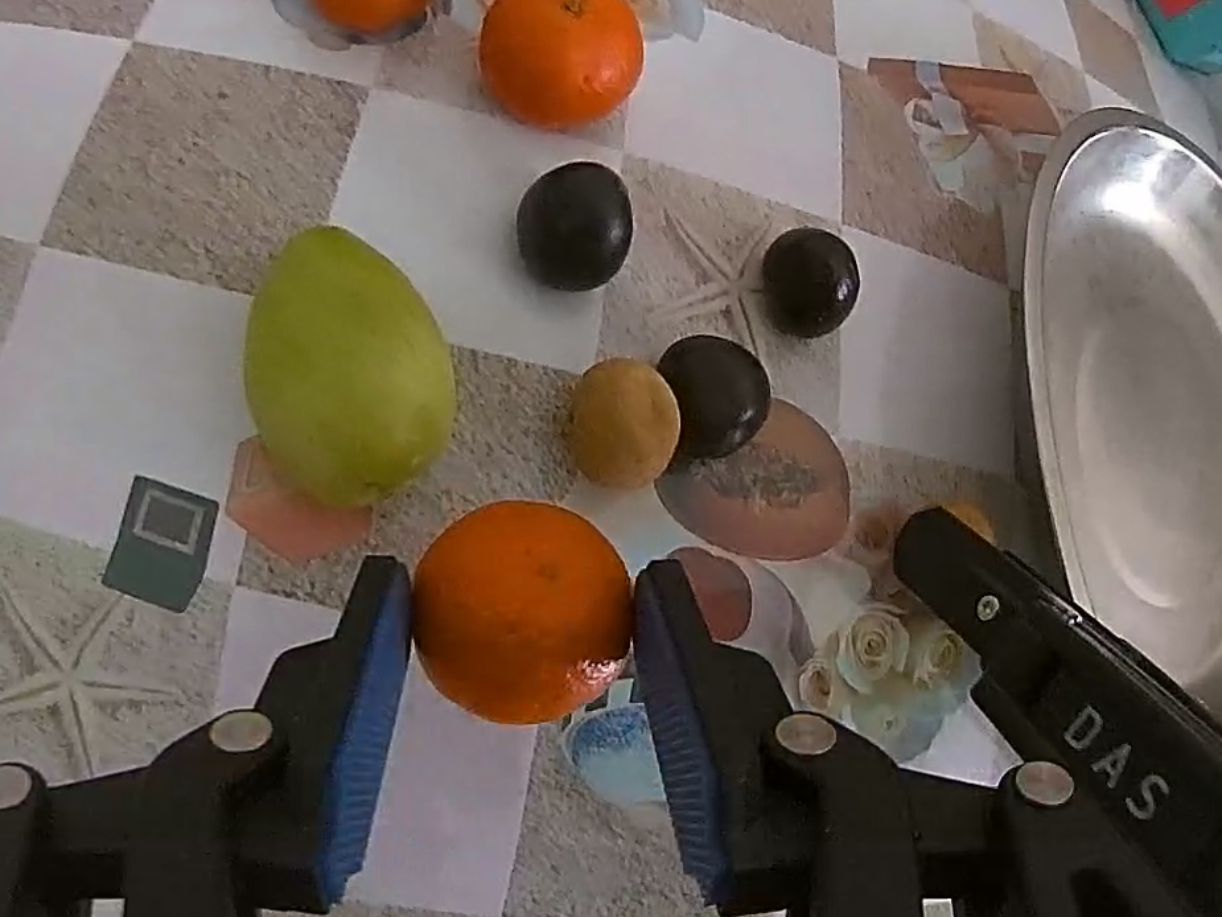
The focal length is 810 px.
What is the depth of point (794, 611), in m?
0.180
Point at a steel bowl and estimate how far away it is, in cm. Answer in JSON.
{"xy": [1184, 415], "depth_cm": 23.4}
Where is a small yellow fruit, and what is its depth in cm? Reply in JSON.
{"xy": [626, 415], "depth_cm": 16.2}
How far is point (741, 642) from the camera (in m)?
0.175
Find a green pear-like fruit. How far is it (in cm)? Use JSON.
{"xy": [348, 367], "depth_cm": 14.0}
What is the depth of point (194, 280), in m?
0.173
